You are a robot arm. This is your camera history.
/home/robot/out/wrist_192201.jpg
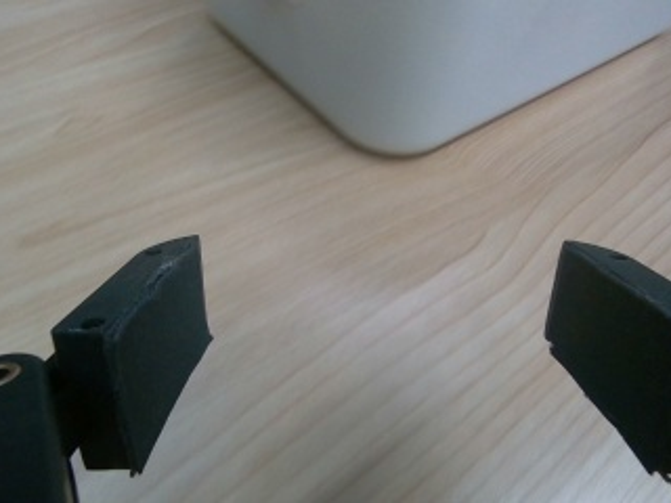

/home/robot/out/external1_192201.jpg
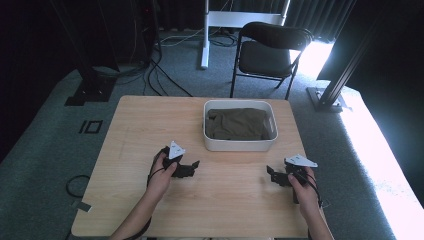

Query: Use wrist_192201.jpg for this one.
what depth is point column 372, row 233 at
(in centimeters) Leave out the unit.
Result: 17.9
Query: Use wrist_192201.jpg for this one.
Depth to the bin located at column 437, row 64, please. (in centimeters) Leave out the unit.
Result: 16.6
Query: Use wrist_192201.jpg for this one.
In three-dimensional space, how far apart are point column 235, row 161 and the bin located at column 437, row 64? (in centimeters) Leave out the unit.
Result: 9.2
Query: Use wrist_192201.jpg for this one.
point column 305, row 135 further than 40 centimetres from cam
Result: no
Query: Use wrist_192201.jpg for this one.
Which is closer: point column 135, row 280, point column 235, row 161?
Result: point column 135, row 280
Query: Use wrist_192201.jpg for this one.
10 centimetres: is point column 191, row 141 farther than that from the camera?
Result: yes
